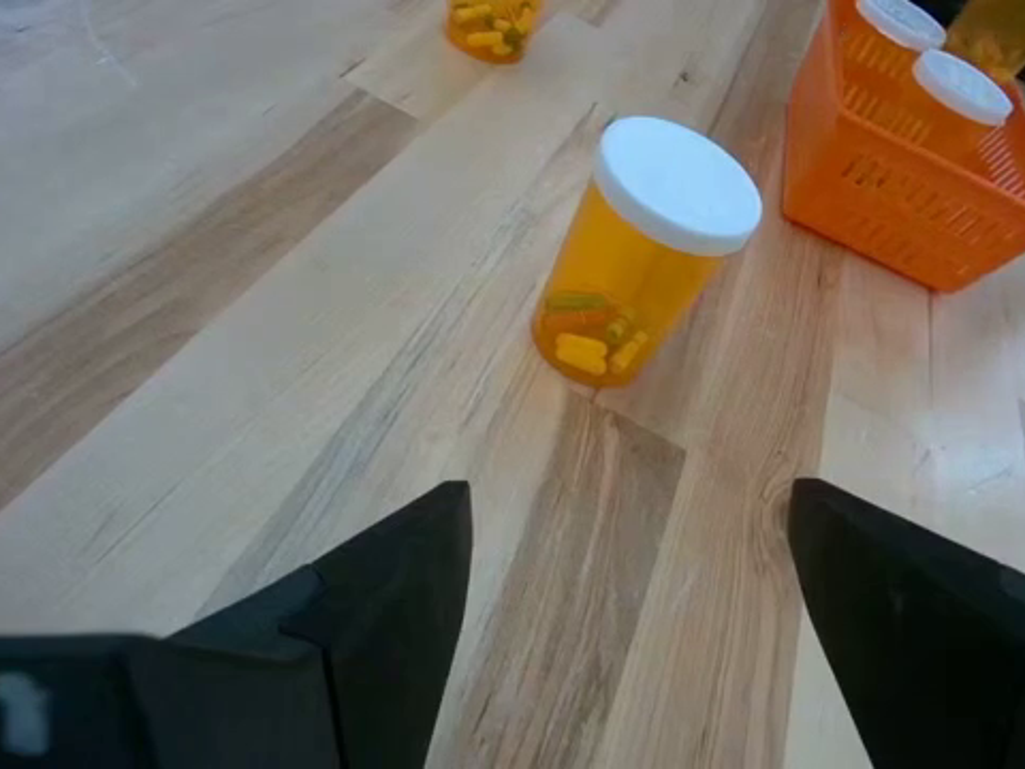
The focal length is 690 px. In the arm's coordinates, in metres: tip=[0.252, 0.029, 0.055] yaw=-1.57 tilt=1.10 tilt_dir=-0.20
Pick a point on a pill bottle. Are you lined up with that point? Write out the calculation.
Pill bottle: at (667, 214)
Spot straight below the gripper: (516, 655)
Offset right in the image ≈ 0.010 m
Offset up in the image ≈ 0.079 m
Image right, in the arm's axes = (cos(yaw), sin(yaw)) = (cos(-1.57), sin(-1.57)) = (0.001, -1.000)
Image up, in the arm's axes = (-sin(yaw), cos(yaw)) = (1.000, 0.001)
Move = offset right * image right + offset up * image up = 0.010 * (0.001, -1.000) + 0.079 * (1.000, 0.001) = (0.079, -0.010) m
New position = tip + move = (0.252, 0.029) + (0.079, -0.010) = (0.331, 0.019) m
Length of the move = sqrt(0.079^2 + (-0.010)^2) = 0.080 m
Lined up (within 0.02 m)? 0.080 >= 0.02, so no
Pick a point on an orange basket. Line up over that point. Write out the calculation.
Orange basket: at (942, 216)
Spot straight below the gripper: (516, 655)
Offset right in the image ≈ 0.156 m
Offset up in the image ≈ 0.181 m
Image right, in the arm's axes = (cos(yaw), sin(yaw)) = (cos(-1.57), sin(-1.57)) = (0.001, -1.000)
Image up, in the arm's axes = (-sin(yaw), cos(yaw)) = (1.000, 0.001)
Move = offset right * image right + offset up * image up = 0.156 * (0.001, -1.000) + 0.181 * (1.000, 0.001) = (0.181, -0.156) m
New position = tip + move = (0.252, 0.029) + (0.181, -0.156) = (0.433, -0.127) m
Length of the move = sqrt(0.181^2 + (-0.156)^2) = 0.239 m
Already lined up (within 0.02 m)? 0.239 >= 0.02, so no
